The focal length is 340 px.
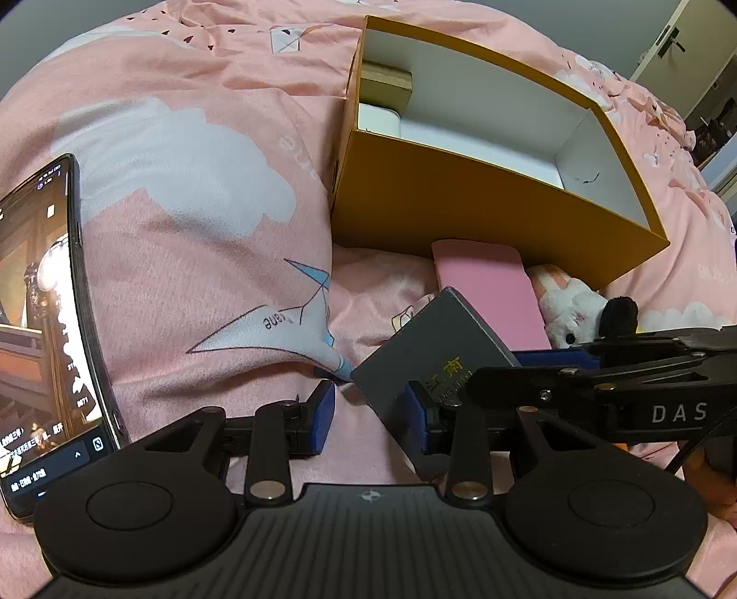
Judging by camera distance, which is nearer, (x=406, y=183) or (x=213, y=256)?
(x=213, y=256)

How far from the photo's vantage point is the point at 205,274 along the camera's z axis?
12.4cm

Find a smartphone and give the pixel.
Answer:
(41, 332)

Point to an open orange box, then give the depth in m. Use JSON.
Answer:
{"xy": [484, 216], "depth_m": 0.226}

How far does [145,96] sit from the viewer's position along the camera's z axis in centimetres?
15.7

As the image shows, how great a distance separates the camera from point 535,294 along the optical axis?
0.823ft

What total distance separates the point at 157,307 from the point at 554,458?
129 mm

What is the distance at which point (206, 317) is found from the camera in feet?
0.379

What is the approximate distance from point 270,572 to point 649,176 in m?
0.587

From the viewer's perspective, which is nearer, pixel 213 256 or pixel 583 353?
pixel 213 256

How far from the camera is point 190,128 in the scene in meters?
0.159

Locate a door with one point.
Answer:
(677, 41)

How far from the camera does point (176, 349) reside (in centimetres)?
10.6

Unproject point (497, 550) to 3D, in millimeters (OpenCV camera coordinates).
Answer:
(21, 41, 44)

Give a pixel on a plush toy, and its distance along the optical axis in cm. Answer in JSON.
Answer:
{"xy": [575, 314], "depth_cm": 21.2}

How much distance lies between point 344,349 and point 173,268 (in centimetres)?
13.7

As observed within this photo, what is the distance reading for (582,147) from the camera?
1.123 ft

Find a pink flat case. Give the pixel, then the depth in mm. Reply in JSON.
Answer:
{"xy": [488, 290], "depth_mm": 232}

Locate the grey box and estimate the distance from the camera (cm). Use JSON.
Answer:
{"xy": [433, 349], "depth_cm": 16.7}

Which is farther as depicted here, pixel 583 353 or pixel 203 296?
pixel 583 353

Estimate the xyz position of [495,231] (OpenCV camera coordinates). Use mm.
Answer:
(94, -56, 241)

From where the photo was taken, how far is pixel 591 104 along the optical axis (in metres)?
0.308

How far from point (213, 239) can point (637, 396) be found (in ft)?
0.570
